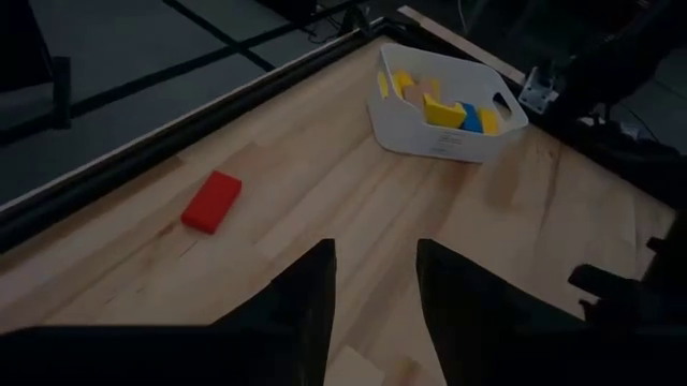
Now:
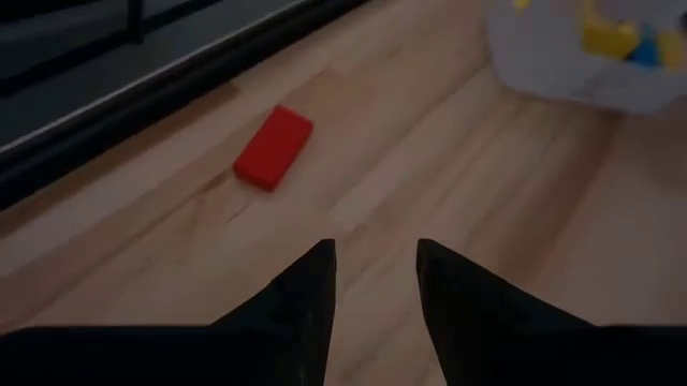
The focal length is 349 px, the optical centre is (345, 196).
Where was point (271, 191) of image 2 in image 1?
[212, 233]
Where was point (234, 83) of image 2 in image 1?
[179, 156]
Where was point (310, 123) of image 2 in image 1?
[240, 182]
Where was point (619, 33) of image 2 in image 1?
[452, 111]
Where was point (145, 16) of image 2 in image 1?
[71, 96]
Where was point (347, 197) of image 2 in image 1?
[271, 234]
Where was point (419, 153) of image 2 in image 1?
[323, 199]
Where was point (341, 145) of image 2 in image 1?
[265, 196]
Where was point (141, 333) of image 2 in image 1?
on the gripper
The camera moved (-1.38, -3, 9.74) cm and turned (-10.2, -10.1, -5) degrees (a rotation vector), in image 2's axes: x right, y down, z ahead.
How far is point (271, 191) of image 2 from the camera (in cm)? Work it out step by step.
Same point in image 1: (212, 233)
Lens distortion: small
Corrected for the turn = (212, 233) rotated by (10.2, 10.1, 5) degrees = (279, 162)
Disparity in y = 162 - 191 = -29 px
Pixels from centre = 162 - 196 = -34 px
Depth = (focal length × move down - pixels from centre × move ahead) / disparity = (349 × (-3) - (-34) × 9.74) / (-29) = (-1047 - (-331.16)) / (-29) = -715.84 / (-29) = 24.7 cm
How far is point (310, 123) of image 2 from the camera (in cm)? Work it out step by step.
Same point in image 1: (240, 182)
Lens distortion: small
Corrected for the turn = (240, 182) rotated by (10.2, 10.1, 5) degrees = (307, 114)
Disparity in y = 114 - 123 = -9 px, too small to triangulate
Estimated depth ≈ 26.0 cm
